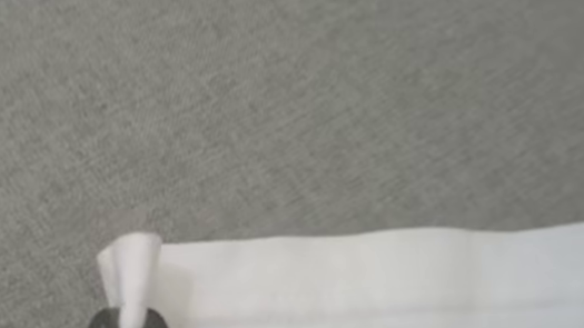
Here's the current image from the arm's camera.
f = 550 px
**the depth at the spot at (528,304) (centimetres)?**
12 cm

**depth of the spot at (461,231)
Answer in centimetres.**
13 cm

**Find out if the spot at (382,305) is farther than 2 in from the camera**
yes

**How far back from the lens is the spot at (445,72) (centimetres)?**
15 cm

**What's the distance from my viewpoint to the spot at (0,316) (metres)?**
0.09 m

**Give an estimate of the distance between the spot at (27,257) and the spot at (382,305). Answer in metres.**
0.07 m

